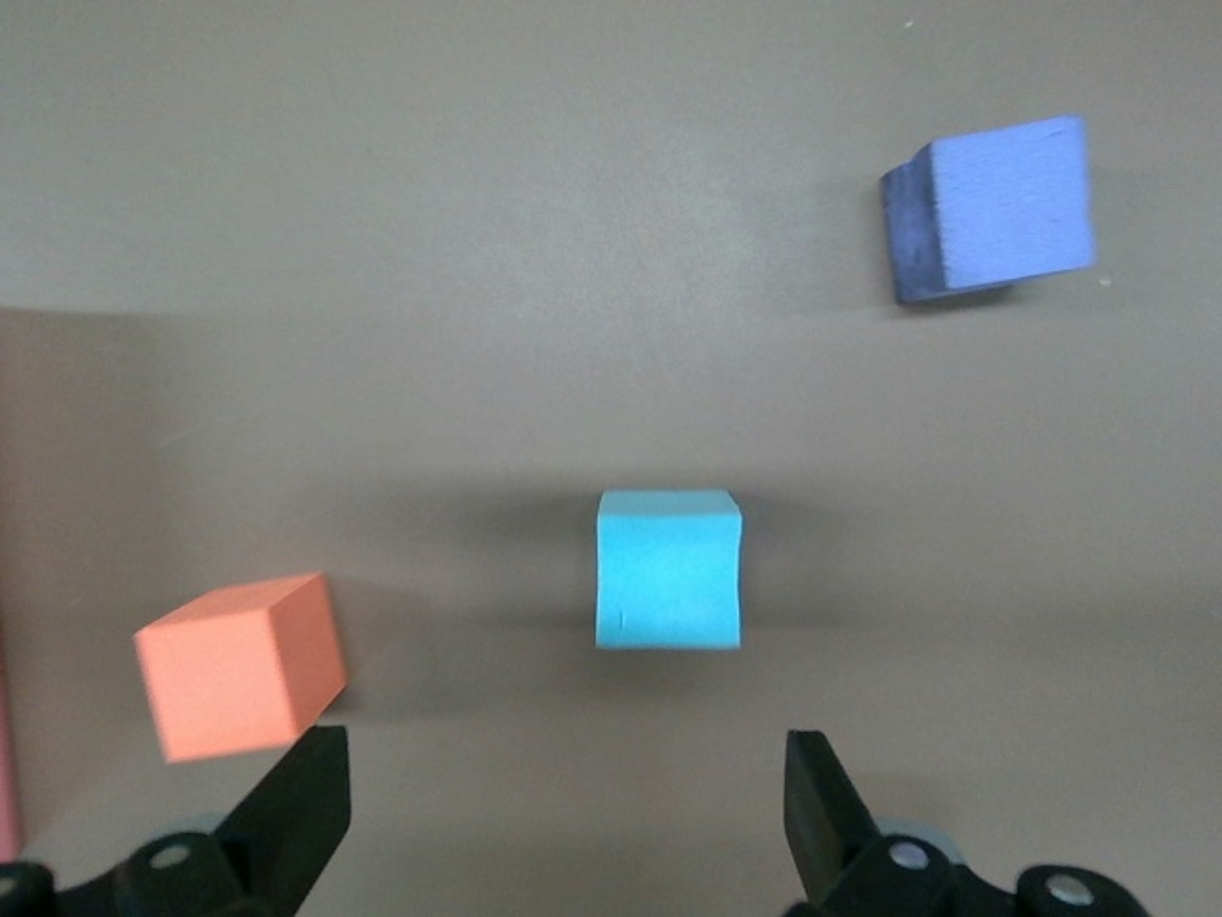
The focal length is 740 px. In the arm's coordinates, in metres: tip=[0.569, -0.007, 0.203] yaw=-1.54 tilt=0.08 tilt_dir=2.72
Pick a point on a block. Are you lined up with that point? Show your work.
Block: at (667, 566)
Where the gripper would land: (604, 559)
Error right in the picture ≈ 0.026 m
Error up in the picture ≈ -0.004 m
Picture right, in the arm's axes = (cos(yaw), sin(yaw)) = (cos(-1.54), sin(-1.54)) = (0.031, -1.000)
Picture up, in the arm's axes = (-sin(yaw), cos(yaw)) = (1.000, 0.031)
Move = error right × picture right + error up × picture up = 0.026 × (0.031, -1.000) + (-0.004) × (1.000, 0.031) = (-0.003, -0.026) m
Target = tip + move = (0.569, -0.007) + (-0.003, -0.026) = (0.566, -0.033) m
Distance to move = √((-0.003)² + (-0.026)²) = 0.026 m
Lined up (within 0.02 m)? 0.026 ≥ 0.02, so no
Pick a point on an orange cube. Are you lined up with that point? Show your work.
Orange cube: at (241, 667)
Where the gripper would land: (604, 559)
Error right in the picture ≈ -0.160 m
Error up in the picture ≈ -0.047 m
Picture right, in the arm's axes = (cos(yaw), sin(yaw)) = (cos(-1.54), sin(-1.54)) = (0.031, -1.000)
Picture up, in the arm's axes = (-sin(yaw), cos(yaw)) = (1.000, 0.031)
Move = error right × picture right + error up × picture up = -0.160 × (0.031, -1.000) + (-0.047) × (1.000, 0.031) = (-0.052, 0.159) m
Target = tip + move = (0.569, -0.007) + (-0.052, 0.159) = (0.517, 0.152) m
Distance to move = √((-0.052)² + 0.159²) = 0.167 m
Lined up (within 0.02 m)? 0.167 ≥ 0.02, so no
